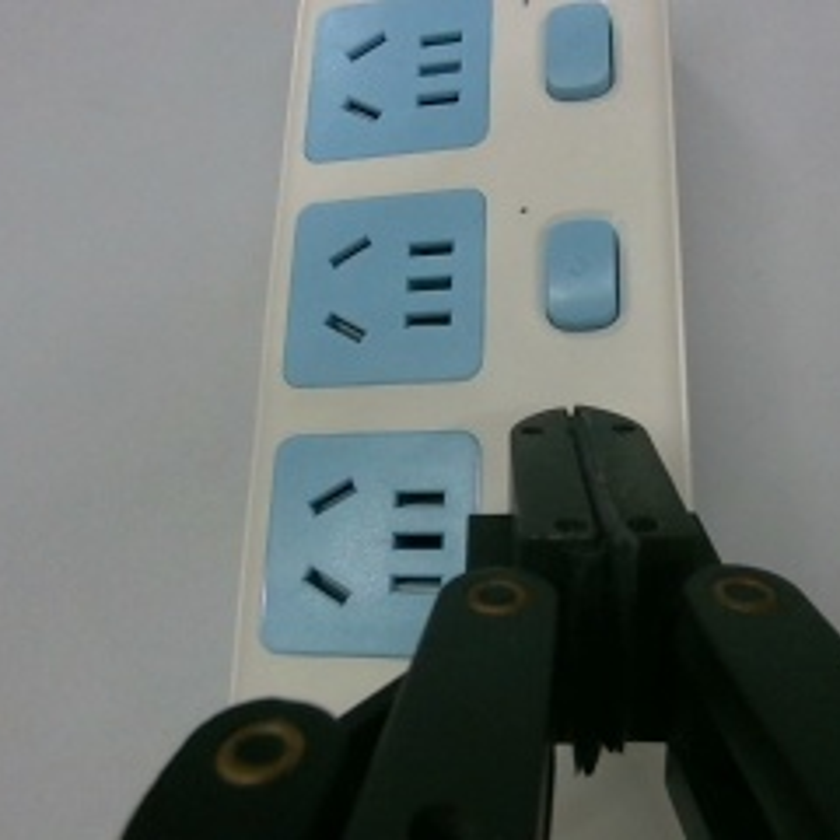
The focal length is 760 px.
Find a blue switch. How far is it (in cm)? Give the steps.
Location: (579, 267)
Endpoints: (547, 276), (617, 276)
Span in pixels = 617 - 547 = 70 px
Actual span ≈ 1.1 cm
Depth = focal length × actual span / span in pixels = 760 × 1.1 / 70 = 11.9 cm
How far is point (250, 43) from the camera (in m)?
0.186
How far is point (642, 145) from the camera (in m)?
0.124
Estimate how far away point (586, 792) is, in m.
0.086
